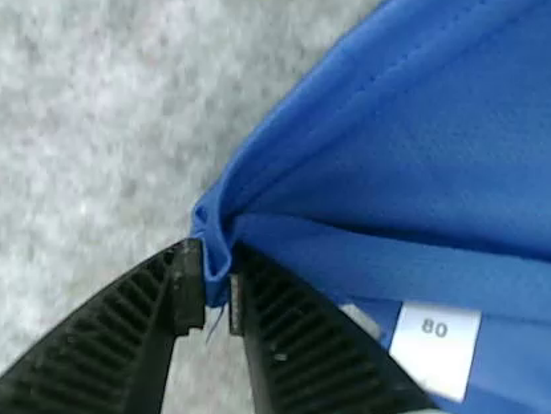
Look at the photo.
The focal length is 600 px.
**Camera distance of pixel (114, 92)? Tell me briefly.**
0.113 m from the camera.

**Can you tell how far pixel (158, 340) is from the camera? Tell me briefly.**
Around 0.105 m.

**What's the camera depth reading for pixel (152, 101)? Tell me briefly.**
Roughly 0.114 m from the viewpoint.

